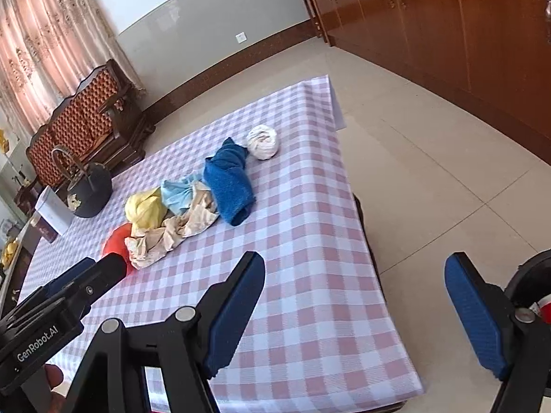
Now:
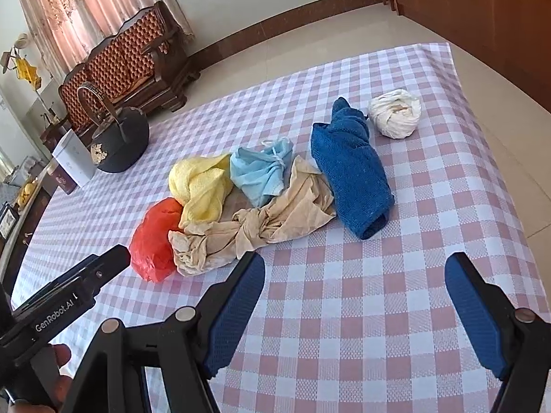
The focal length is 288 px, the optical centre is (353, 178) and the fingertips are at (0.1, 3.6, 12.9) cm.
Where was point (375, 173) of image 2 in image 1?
[239, 183]
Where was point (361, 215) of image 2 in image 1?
[230, 210]
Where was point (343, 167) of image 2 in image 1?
[219, 182]
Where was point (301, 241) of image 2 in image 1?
[203, 234]
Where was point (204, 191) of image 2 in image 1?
[145, 210]
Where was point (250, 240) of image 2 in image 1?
[171, 236]
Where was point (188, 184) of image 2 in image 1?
[136, 209]
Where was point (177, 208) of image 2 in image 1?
[130, 226]
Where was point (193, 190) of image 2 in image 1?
[139, 211]
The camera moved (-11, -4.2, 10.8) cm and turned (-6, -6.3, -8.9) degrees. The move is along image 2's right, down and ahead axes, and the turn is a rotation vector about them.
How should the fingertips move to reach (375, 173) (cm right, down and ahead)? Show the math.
Match in image 1: (239, 183)
Lens distortion: too large to triangulate
Depth ≈ 21.8 cm
Right of the camera = (x - centre x) · depth / focal length = (375 - 353) · 21.8 / 288 = 1.7 cm
Down from the camera = (y - centre y) · depth / focal length = (173 - 178) · 21.8 / 288 = -0.4 cm
From the fingertips = (right, down, depth) - fingertips = (1.7, -0.4, 21.8) - (0.1, 3.6, 12.9) = (1.6, -4.0, 8.9) cm
Would the fingertips close on that exact spot? no
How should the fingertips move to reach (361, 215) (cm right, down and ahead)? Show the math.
Match in image 1: (230, 210)
Lens distortion: too large to triangulate
Depth ≈ 20.5 cm
Right of the camera = (x - centre x) · depth / focal length = (361 - 353) · 20.5 / 288 = 0.6 cm
Down from the camera = (y - centre y) · depth / focal length = (215 - 178) · 20.5 / 288 = 2.6 cm
From the fingertips = (right, down, depth) - fingertips = (0.6, 2.6, 20.5) - (0.1, 3.6, 12.9) = (0.5, -1.0, 7.6) cm
Would the fingertips close on that exact spot? no
